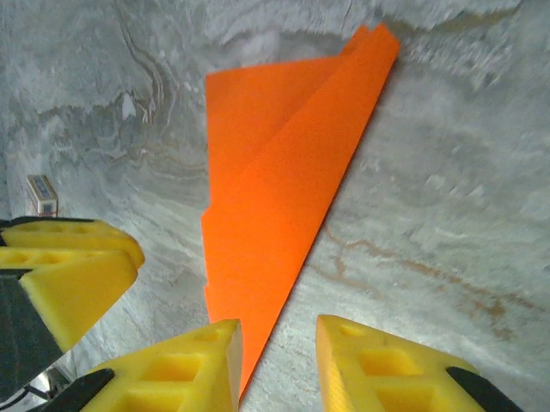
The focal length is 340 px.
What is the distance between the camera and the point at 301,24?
0.128 metres

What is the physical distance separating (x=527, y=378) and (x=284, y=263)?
0.289 feet

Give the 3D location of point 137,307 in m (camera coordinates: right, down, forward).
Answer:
(-0.111, 0.081, 0.267)

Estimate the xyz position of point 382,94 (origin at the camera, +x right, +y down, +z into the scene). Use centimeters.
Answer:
(3.5, -3.7, 11.0)

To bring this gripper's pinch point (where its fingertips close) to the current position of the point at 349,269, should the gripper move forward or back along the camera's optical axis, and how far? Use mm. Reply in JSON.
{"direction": "forward", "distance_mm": 33}

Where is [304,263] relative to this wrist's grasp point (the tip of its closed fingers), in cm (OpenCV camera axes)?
(1.1, -1.2, 4.8)

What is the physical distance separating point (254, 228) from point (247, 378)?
8.2 centimetres

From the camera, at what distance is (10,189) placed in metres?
0.585

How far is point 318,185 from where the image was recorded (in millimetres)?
128

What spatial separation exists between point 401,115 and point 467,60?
0.023 m

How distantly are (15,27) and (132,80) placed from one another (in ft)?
1.117

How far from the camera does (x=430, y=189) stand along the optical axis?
10.3cm

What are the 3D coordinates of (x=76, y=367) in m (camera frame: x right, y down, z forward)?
(-0.252, 0.205, 0.421)

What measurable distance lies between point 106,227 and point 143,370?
124 millimetres

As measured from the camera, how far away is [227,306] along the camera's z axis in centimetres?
17.5

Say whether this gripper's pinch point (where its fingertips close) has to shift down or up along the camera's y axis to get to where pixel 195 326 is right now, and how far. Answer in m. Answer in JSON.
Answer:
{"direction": "down", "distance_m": 0.040}

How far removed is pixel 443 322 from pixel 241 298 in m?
0.093

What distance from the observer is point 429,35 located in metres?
0.098

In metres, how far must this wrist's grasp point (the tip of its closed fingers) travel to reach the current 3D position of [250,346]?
0.081

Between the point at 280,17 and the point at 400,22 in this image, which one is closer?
the point at 400,22

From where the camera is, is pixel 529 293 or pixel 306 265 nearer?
pixel 529 293

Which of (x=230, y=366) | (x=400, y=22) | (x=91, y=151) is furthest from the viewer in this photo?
(x=91, y=151)

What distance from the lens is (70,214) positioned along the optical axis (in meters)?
0.361

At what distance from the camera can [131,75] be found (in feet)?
0.747

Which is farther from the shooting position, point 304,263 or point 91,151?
point 91,151

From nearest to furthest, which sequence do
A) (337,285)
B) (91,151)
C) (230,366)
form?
(230,366), (337,285), (91,151)

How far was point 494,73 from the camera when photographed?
0.290ft
